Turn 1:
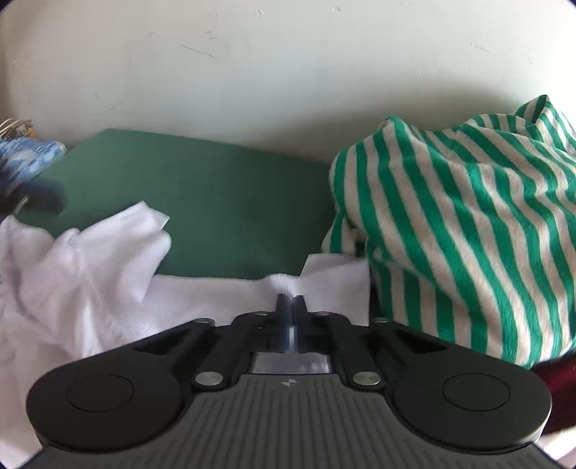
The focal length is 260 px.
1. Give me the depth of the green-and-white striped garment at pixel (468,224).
Approx. 13.7 cm.
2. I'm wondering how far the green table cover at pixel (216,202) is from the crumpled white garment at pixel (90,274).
Approx. 14.0 cm.
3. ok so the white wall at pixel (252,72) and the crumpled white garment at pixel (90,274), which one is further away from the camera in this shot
The white wall.
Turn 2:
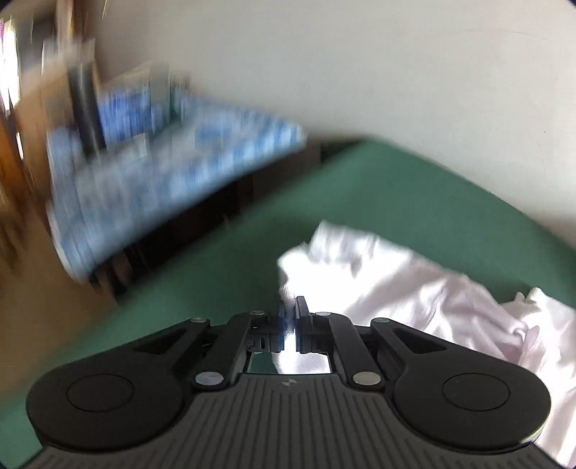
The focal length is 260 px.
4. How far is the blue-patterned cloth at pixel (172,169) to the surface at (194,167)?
Approx. 3.7 cm.
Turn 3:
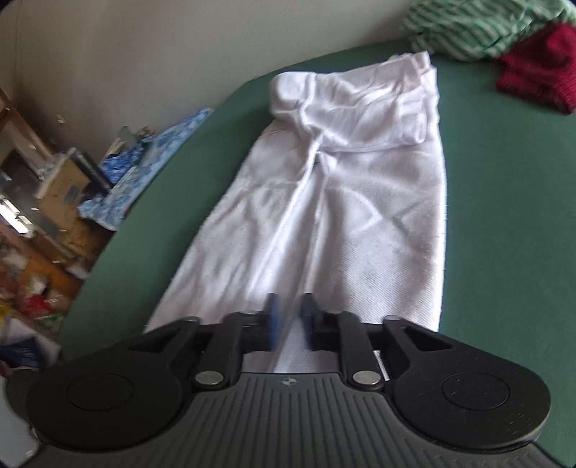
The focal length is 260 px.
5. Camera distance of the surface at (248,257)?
Approx. 17.8 cm.
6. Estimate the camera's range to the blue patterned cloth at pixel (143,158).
Approx. 79.5 cm.
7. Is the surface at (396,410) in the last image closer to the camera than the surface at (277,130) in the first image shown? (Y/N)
Y.
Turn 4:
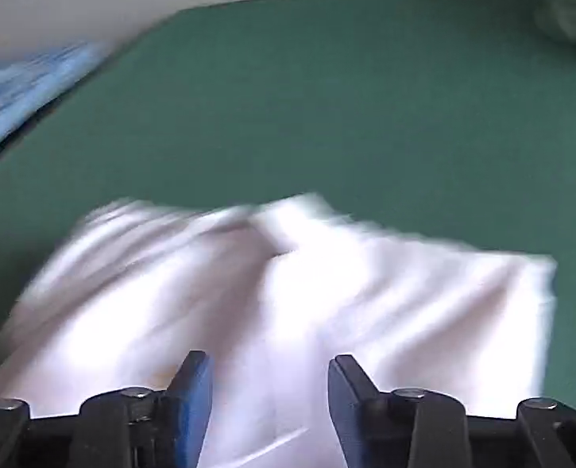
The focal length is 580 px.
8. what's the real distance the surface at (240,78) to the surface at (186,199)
Approx. 17.2 cm.
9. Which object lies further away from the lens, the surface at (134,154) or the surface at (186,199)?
The surface at (134,154).
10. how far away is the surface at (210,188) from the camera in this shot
Approx. 38.6 cm.
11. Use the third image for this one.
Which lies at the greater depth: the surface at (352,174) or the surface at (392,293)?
The surface at (352,174).
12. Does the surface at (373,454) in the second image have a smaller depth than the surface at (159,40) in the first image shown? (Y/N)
Y.
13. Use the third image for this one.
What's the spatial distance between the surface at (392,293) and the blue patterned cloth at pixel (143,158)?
Approx. 91.2 cm.
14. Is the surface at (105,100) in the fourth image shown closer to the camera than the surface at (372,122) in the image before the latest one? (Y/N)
N.
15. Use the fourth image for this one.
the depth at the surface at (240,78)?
Approx. 50.7 cm.
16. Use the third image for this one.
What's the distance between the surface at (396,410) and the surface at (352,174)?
Approx. 18.7 cm.
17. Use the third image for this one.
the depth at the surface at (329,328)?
Approx. 9.1 cm.
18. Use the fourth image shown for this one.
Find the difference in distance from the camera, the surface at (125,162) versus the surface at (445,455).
Approx. 36.8 cm.
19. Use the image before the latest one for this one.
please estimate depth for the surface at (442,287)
Approx. 13.7 cm.
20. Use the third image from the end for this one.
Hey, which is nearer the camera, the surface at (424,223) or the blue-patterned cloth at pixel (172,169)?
The surface at (424,223).
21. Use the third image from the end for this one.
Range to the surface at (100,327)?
Approx. 18.3 cm.
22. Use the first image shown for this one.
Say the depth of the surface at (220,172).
Approx. 30.0 cm.
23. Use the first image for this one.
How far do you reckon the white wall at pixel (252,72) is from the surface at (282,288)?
Approx. 23.6 cm.
